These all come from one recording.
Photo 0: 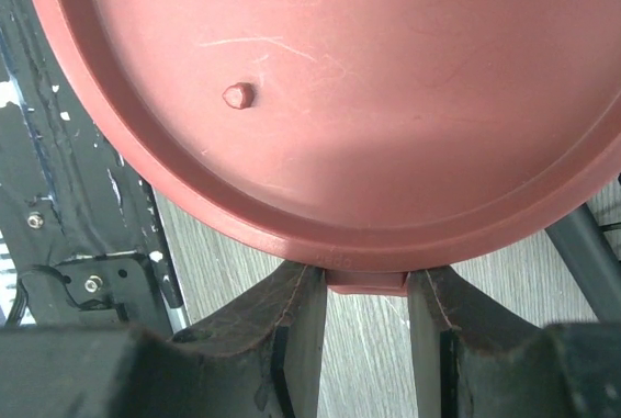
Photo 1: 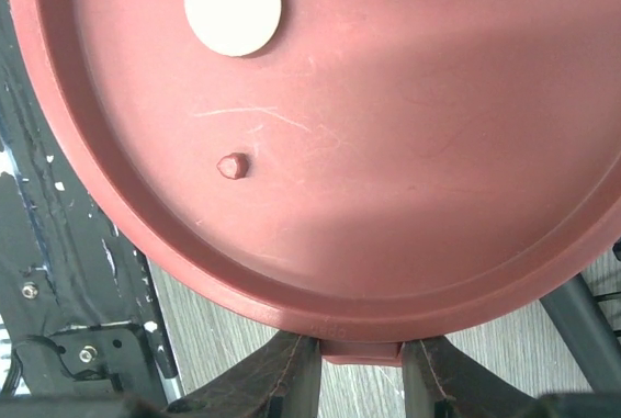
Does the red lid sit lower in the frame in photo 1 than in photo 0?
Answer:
Yes.
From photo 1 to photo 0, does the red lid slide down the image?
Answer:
No.
